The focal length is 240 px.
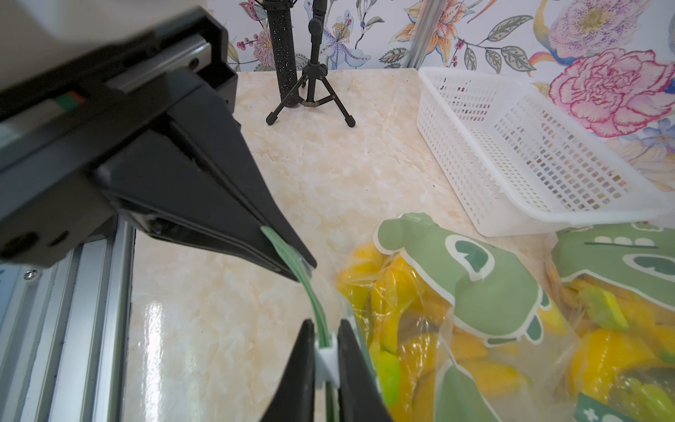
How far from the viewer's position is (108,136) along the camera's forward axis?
67 mm

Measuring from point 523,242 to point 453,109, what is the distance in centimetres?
28.5

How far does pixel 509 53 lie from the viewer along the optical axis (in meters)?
0.53

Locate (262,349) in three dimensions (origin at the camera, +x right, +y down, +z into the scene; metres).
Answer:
(-0.069, 0.140, 0.241)

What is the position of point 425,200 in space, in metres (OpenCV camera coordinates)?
(0.164, -0.003, 0.406)

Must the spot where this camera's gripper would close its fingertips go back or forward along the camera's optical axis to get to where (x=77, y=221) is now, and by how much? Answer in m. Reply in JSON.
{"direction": "back", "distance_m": 0.024}

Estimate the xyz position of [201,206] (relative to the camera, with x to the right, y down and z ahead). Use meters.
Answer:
(-0.041, 0.002, 0.076)

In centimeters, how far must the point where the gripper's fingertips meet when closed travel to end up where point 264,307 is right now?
19.4

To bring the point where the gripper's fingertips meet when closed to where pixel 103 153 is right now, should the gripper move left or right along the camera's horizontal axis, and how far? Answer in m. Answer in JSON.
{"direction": "left", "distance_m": 0.064}

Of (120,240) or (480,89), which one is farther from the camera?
(480,89)

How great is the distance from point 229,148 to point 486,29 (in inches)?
28.84

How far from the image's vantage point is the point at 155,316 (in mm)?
243

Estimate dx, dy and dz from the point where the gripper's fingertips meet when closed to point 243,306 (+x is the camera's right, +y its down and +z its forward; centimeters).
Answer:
(-9.7, 5.7, 16.6)

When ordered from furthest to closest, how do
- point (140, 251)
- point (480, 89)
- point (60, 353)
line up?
point (480, 89), point (140, 251), point (60, 353)

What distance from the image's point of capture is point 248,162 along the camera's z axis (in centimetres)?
8.8

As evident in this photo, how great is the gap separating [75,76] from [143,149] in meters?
0.03

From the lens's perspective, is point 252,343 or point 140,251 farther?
point 140,251

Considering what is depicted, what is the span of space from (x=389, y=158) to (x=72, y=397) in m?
0.48

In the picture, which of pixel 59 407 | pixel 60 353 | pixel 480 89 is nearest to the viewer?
pixel 59 407

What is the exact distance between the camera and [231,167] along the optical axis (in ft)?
0.28

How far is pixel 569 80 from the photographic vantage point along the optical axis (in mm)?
451

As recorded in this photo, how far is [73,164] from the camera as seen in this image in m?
0.06

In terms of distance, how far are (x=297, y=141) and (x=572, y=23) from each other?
0.54 meters

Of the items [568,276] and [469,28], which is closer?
[568,276]

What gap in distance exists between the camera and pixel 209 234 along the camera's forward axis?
8.0 cm

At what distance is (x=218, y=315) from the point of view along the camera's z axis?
0.25 metres
